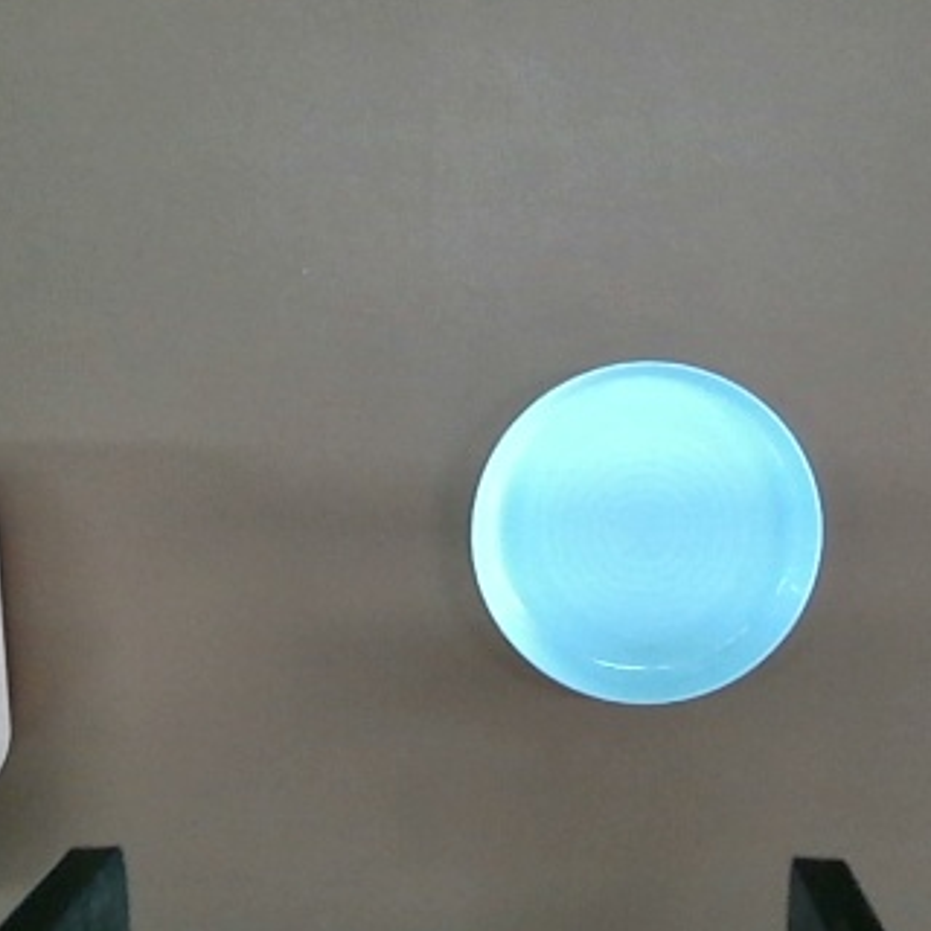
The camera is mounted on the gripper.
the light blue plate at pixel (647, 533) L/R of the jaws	right
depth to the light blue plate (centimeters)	60.8
